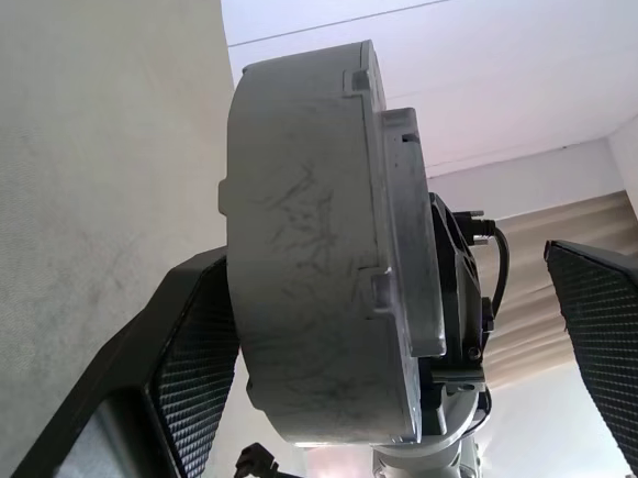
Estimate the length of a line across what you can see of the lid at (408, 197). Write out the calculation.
True span ≈ 5.1 cm
Endpoints: (398, 110), (428, 356)
Span in the image = sqrt((428 - 398)^2 + (356 - 110)^2) = 248 px
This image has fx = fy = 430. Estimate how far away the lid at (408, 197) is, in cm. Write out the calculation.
Distance = focal length * true span / span in the image = 430 * 5.1 / 248 = 8.8 cm
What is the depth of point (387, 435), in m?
0.082
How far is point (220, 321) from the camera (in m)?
0.077
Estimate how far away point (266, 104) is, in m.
0.083
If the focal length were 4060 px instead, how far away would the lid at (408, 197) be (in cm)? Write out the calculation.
Distance = focal length * true span / span in the image = 4060 * 5.1 / 248 = 83.5 cm
